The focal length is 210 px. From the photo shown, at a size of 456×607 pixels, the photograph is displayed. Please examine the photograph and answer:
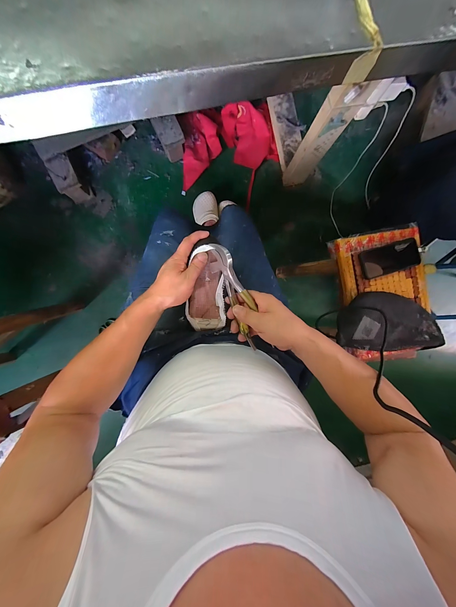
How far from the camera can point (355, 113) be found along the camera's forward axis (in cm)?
61.2

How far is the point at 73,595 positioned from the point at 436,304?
1.542 metres

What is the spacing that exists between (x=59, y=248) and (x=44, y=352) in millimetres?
494

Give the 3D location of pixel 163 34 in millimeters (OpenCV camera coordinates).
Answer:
(-98, -409, 323)

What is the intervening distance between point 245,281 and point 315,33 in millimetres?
415

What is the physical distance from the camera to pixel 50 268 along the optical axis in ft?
3.102

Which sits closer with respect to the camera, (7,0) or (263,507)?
(263,507)

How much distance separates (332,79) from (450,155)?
52.3cm

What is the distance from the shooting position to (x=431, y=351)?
3.417ft

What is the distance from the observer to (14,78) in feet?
0.999

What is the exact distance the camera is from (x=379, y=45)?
337 millimetres

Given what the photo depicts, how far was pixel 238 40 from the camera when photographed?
0.328 meters

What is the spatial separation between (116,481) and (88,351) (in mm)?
184

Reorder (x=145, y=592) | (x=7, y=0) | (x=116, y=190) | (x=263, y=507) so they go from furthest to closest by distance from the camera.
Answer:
(x=116, y=190) → (x=7, y=0) → (x=263, y=507) → (x=145, y=592)

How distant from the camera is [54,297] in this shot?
955 mm

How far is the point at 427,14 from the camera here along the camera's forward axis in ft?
2.167

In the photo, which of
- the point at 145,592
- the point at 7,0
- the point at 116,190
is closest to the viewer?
the point at 145,592

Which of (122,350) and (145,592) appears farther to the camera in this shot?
(122,350)

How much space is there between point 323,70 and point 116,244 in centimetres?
87.6

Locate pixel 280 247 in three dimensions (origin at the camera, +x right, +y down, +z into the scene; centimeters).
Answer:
(24.7, -26.5, 100.9)

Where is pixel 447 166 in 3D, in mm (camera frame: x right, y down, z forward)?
(636, -398, 617)

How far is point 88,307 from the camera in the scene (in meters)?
0.931

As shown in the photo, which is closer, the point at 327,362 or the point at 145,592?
the point at 145,592
